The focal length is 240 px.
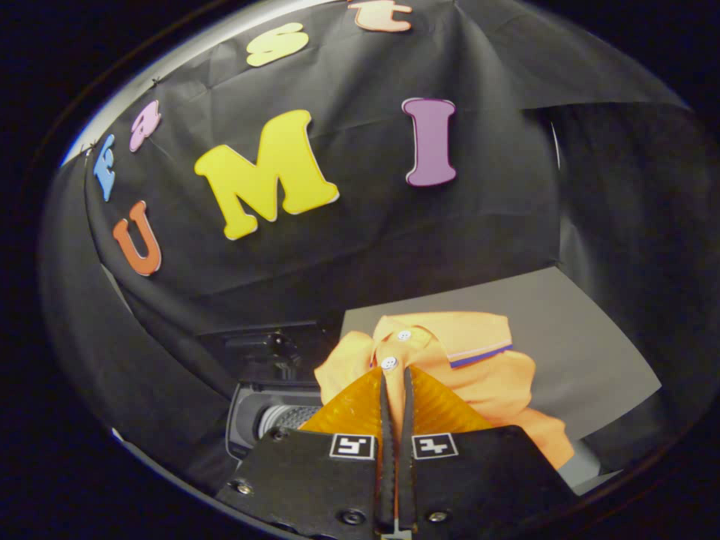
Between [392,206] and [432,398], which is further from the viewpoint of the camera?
[392,206]

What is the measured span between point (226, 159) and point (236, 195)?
0.13 meters

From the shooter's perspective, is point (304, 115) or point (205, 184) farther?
point (205, 184)

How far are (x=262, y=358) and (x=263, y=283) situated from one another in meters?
0.32

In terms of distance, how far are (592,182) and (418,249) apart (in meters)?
0.54

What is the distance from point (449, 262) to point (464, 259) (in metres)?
0.05

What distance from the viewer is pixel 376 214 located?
628 mm

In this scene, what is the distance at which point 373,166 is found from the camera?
1.821ft

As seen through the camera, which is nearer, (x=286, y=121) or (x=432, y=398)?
(x=432, y=398)

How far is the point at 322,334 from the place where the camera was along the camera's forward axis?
16.76 inches

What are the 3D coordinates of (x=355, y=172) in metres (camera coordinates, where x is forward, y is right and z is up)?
(0.564, -0.018, 0.279)

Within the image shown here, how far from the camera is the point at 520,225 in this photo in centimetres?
56.2

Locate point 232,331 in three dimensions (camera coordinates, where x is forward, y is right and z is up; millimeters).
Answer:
(452, -282, -146)

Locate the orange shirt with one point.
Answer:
(469, 360)

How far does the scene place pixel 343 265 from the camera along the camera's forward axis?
0.70m

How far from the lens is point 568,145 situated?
1.142ft

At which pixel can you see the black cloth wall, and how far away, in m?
(333, 247), 0.675 m

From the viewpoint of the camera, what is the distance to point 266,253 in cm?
68.1

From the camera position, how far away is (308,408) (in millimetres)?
515
